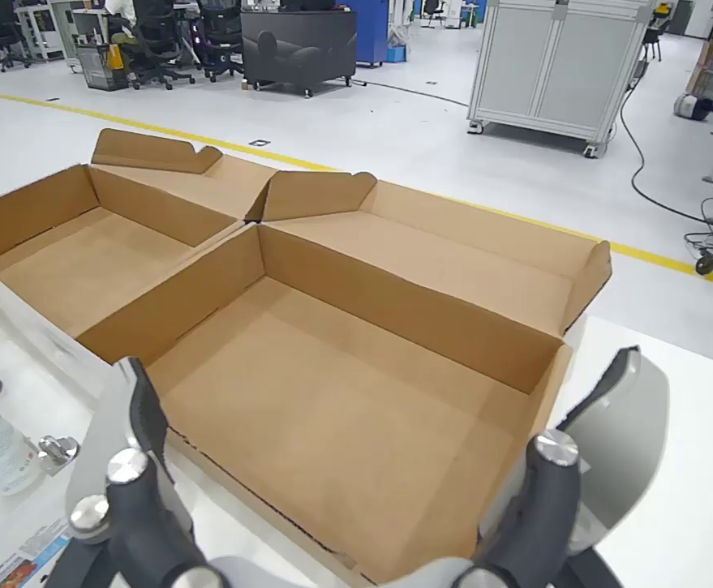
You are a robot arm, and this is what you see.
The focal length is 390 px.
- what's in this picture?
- Two open, empty boxes side by side on a white table in front of a gripper, with office chairs, cabinets and a yellow floor line in the background.
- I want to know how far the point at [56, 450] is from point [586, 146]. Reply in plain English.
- The point at [56, 450] and point [586, 146] are 3.29m apart.
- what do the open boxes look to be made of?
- Brown cardboard
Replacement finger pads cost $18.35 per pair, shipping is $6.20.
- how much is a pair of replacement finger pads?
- A pair of replacement finger pads costs $18.35.
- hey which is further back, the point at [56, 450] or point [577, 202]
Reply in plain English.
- From the camera's viewpoint, the farther of the point at [56, 450] and point [577, 202] is point [577, 202].
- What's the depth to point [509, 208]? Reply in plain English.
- Point [509, 208] has a depth from the camera of 2.02m.
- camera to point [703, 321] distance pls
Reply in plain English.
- The estimated depth of point [703, 321] from the camera is 1.41m.
